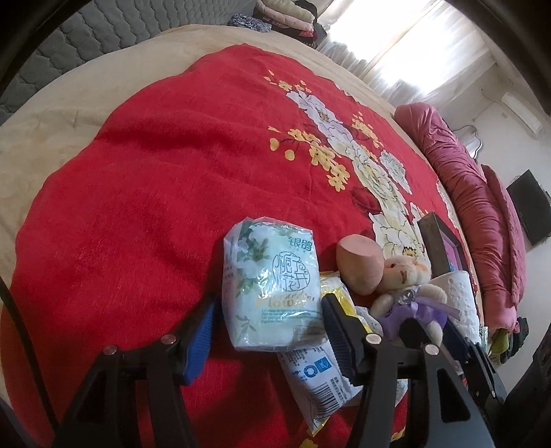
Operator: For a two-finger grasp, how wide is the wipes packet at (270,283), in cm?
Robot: That'd be about 5.6 centimeters.
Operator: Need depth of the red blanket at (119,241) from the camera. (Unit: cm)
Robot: The camera is 9.3 centimeters from the red blanket at (119,241).
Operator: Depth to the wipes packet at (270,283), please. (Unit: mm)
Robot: Somewhere near 107 millimeters.
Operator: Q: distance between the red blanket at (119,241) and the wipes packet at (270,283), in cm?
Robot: Close to 8.6 centimeters.
